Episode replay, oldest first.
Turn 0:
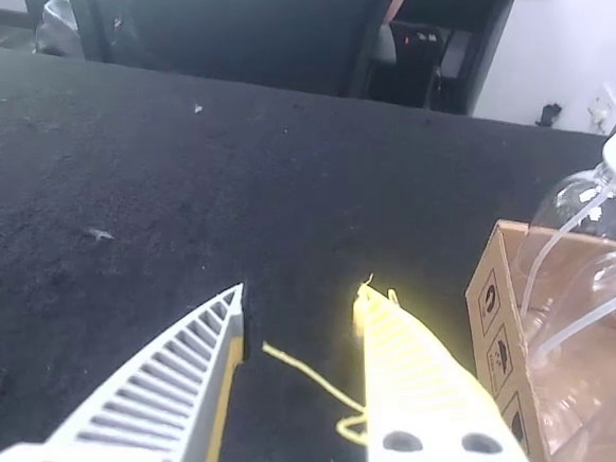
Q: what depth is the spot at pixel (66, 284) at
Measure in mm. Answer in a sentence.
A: The spot at pixel (66, 284) appears at a camera distance of 232 mm.
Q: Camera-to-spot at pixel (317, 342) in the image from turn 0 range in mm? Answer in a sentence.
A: The spot at pixel (317, 342) in the image from turn 0 is at a depth of 225 mm.
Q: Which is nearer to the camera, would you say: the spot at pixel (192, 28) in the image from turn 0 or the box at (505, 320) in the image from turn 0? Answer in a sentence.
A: The spot at pixel (192, 28) in the image from turn 0 and the box at (505, 320) in the image from turn 0 differ in depth, and the closer of them is the box at (505, 320) in the image from turn 0.
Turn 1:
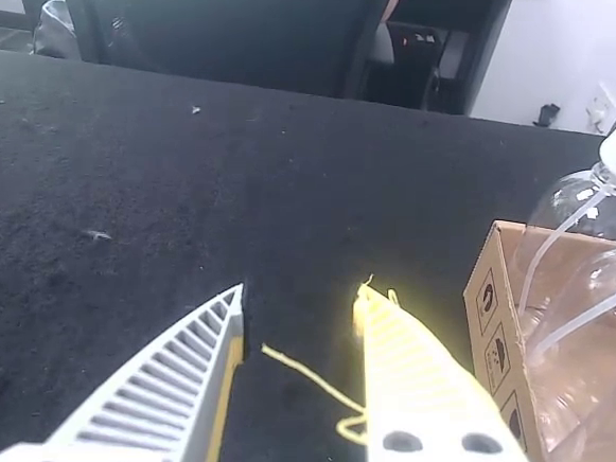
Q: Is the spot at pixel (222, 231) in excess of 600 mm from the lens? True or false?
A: False
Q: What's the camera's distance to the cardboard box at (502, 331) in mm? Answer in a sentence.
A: Judging by eye, the cardboard box at (502, 331) is 192 mm from the camera.
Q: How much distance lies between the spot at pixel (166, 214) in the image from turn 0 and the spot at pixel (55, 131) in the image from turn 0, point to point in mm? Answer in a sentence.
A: The vector from the spot at pixel (166, 214) in the image from turn 0 to the spot at pixel (55, 131) in the image from turn 0 has a length of 120 mm.
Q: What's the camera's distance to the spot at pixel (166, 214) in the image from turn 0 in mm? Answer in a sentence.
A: The spot at pixel (166, 214) in the image from turn 0 sits 276 mm from the camera.
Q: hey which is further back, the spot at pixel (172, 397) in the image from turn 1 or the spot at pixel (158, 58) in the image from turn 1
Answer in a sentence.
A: Of the pair the spot at pixel (172, 397) in the image from turn 1 and the spot at pixel (158, 58) in the image from turn 1, the one farther out is the spot at pixel (158, 58) in the image from turn 1.
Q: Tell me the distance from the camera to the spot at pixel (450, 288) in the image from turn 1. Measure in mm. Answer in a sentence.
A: Along the camera's viewing axis, the spot at pixel (450, 288) in the image from turn 1 is 259 mm out.
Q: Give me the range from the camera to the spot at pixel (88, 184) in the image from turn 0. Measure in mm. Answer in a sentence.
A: Looking through the camera, the spot at pixel (88, 184) in the image from turn 0 is about 290 mm away.
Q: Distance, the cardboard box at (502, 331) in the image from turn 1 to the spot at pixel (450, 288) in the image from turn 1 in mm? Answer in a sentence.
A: The cardboard box at (502, 331) in the image from turn 1 and the spot at pixel (450, 288) in the image from turn 1 sit about 68 mm from each other.
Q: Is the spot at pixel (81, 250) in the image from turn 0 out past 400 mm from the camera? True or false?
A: False
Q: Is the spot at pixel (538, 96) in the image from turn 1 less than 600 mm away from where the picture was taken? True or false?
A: False
